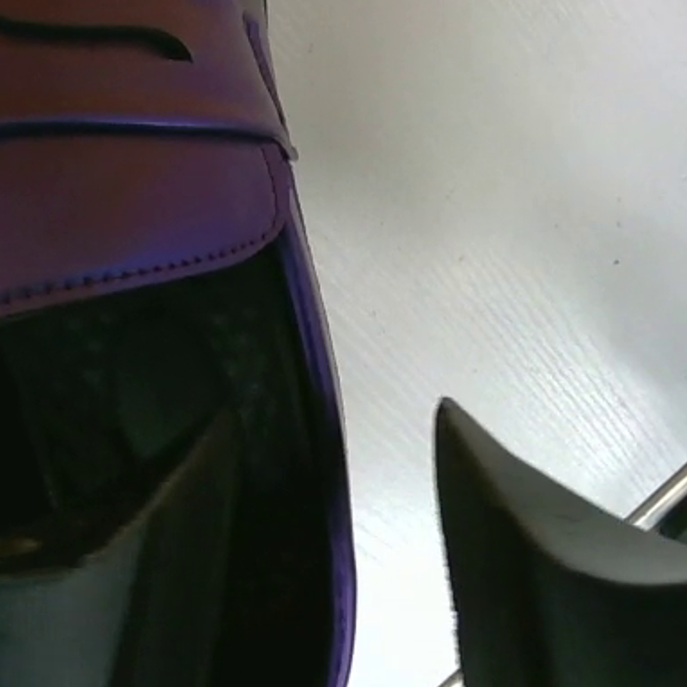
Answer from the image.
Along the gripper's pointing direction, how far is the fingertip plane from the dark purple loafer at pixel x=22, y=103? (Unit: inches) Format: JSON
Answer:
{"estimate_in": 0.4}
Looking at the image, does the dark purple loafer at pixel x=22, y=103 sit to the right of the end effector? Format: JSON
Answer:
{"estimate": false}
